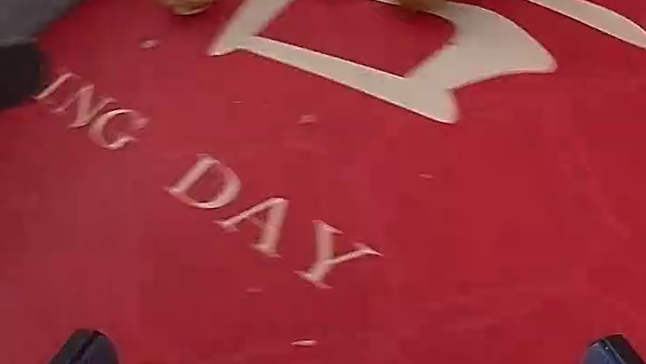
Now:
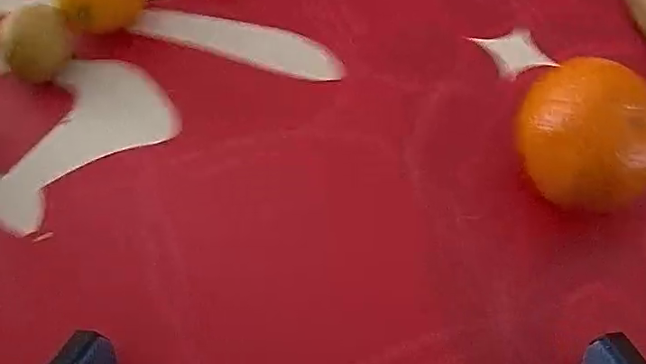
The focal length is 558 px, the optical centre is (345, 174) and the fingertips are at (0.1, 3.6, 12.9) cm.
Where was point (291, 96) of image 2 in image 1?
[629, 55]
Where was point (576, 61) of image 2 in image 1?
out of view
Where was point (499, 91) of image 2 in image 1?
out of view
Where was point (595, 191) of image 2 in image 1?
out of view
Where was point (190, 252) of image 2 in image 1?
[591, 151]
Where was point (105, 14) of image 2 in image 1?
out of view
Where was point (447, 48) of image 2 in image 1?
out of view
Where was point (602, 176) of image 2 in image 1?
out of view
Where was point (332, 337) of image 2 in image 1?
out of view
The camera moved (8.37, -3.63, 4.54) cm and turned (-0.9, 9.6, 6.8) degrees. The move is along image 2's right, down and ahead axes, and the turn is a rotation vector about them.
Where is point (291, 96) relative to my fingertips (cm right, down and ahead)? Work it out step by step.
Same point in image 1: (629, 55)
Lens distortion: too large to triangulate
Estimated depth ~ 15.7 cm
Right of the camera = (x - centre x) * depth / focal length = (291 - 345) * 15.7 / 558 = -1.5 cm
Down from the camera = (y - centre y) * depth / focal length = (96 - 174) * 15.7 / 558 = -2.2 cm
From the fingertips = (right, down, depth) - fingertips = (-1.5, -2.2, 15.7) - (0.1, 3.6, 12.9) = (-1.6, -5.8, 2.8) cm
Between the fingers? no
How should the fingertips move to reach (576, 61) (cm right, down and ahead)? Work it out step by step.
Same point in image 1: out of view, so can't triangulate
Estimated depth ~ 12.3 cm
Right of the camera ~ 5.5 cm
Down from the camera ~ -2.7 cm
From the fingertips = (right, down, depth) - fingertips = (5.5, -2.7, 12.3) - (0.1, 3.6, 12.9) = (5.4, -6.3, -0.6) cm
Between the fingers? no
